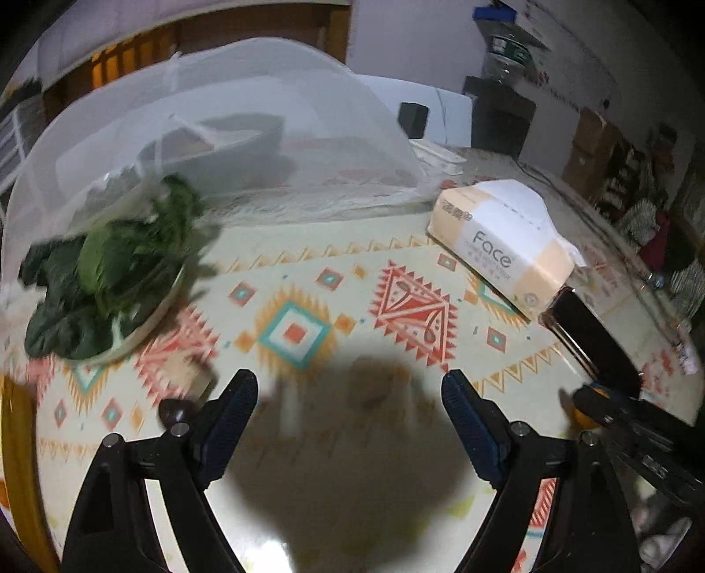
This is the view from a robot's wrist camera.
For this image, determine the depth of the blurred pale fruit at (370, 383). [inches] 6.5
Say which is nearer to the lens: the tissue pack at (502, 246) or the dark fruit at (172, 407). dark fruit
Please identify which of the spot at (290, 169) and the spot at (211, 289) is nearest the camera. spot at (211, 289)
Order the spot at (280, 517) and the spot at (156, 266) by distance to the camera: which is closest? spot at (280, 517)
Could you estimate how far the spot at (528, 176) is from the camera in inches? 19.1
